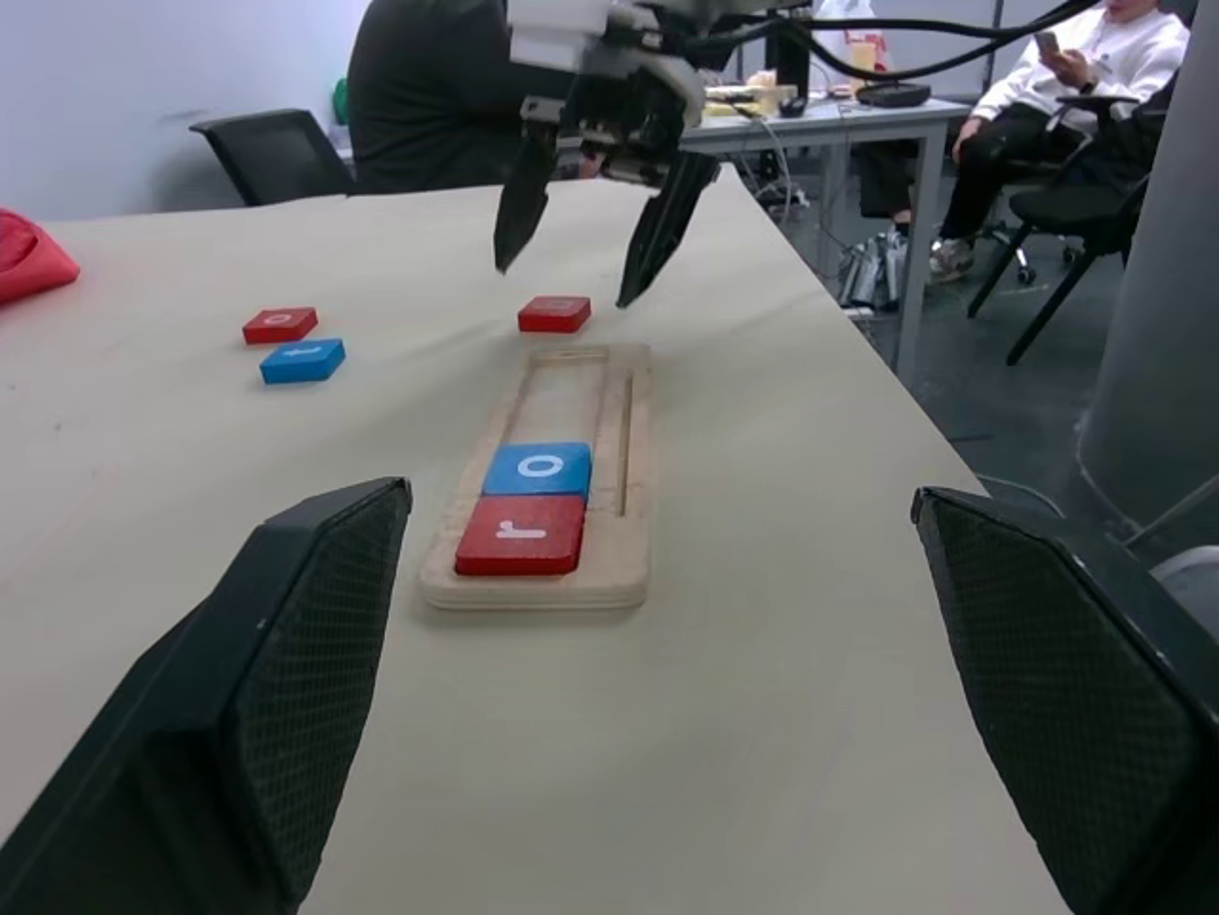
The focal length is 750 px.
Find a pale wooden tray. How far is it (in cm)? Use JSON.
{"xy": [599, 386], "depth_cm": 29.1}
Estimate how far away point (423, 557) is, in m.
0.212
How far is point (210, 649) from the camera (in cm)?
6.1
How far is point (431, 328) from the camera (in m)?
0.378
